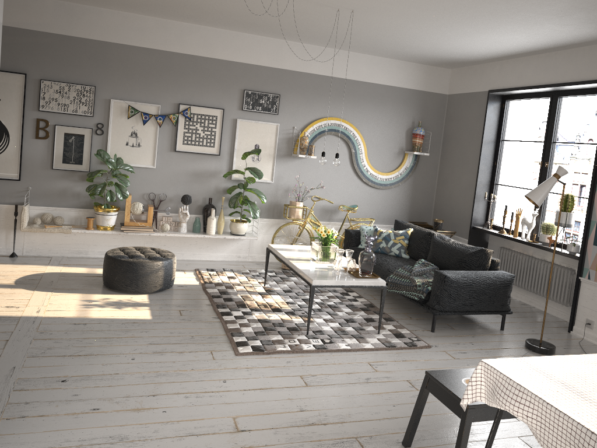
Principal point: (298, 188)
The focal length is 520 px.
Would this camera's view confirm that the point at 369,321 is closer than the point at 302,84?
Yes

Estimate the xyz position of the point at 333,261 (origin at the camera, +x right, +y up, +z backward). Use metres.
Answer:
(0.34, -0.72, -5.11)

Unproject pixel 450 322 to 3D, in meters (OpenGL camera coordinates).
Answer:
(1.57, -1.37, -5.30)

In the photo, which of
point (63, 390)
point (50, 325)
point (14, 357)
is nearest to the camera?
point (63, 390)

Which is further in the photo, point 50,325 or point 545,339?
point 545,339

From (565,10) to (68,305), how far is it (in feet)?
16.4

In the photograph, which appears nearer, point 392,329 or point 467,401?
point 467,401

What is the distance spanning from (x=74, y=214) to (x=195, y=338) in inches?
116

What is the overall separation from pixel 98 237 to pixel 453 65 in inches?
210

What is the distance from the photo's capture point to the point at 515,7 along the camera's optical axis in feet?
14.4

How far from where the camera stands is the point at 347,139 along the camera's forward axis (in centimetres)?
727

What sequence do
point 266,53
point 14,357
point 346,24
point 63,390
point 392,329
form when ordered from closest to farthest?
point 63,390, point 14,357, point 392,329, point 346,24, point 266,53

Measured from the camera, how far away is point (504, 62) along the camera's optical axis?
21.8ft

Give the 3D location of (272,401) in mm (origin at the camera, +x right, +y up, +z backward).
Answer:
(-166, -1361, -3309)

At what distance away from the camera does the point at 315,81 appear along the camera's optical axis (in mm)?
7060

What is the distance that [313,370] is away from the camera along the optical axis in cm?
383

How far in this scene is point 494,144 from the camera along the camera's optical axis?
22.8 ft

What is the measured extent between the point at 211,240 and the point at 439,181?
3514mm

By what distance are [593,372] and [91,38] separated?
5945mm

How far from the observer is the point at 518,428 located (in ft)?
10.8

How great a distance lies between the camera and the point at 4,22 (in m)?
5.79

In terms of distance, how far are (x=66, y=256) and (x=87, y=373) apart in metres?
3.18

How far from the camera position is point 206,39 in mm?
6524
